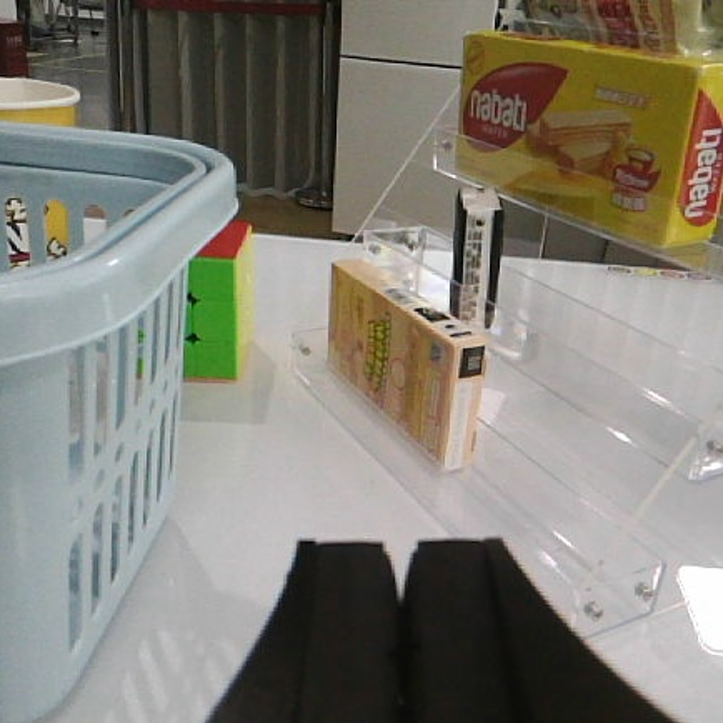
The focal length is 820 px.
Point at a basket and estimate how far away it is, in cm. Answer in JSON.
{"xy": [19, 390], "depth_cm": 22.5}
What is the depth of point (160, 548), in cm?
40.8
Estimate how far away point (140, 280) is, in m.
0.244
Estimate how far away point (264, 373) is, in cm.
59.4
